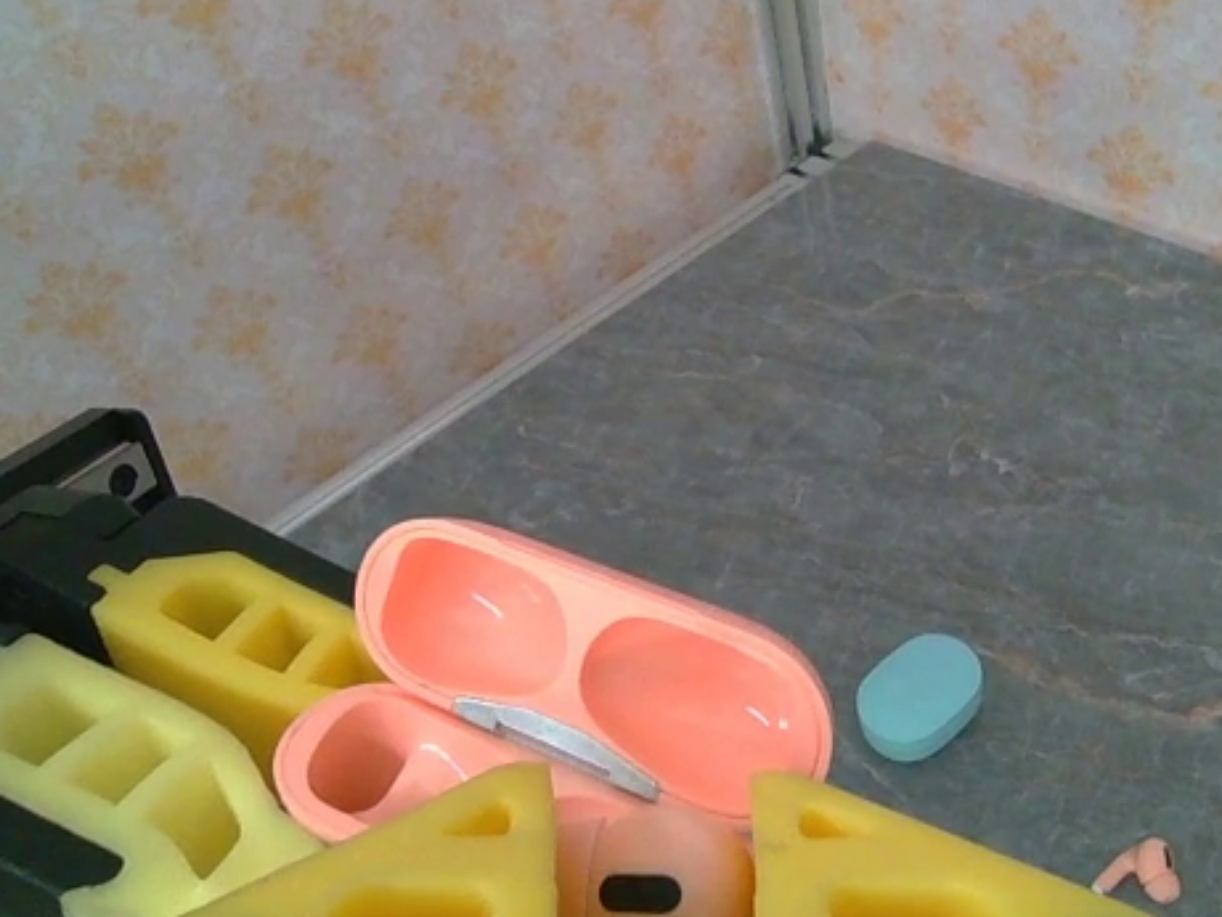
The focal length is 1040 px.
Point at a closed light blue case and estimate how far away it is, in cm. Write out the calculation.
Position in the image: (918, 695)
Opposite edges: (868, 743), (973, 650)
Apparent size = sqrt((973 - 868)^2 + (743 - 650)^2) = 140 px
Physical size: about 6.2 cm
Depth = focal length * physical size / apparent size = 1040 * 6.2 / 140 = 46.1 cm
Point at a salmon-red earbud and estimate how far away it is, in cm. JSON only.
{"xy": [658, 899], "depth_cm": 8.2}
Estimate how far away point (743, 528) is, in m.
0.57
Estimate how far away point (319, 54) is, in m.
0.62
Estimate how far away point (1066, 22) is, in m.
0.64
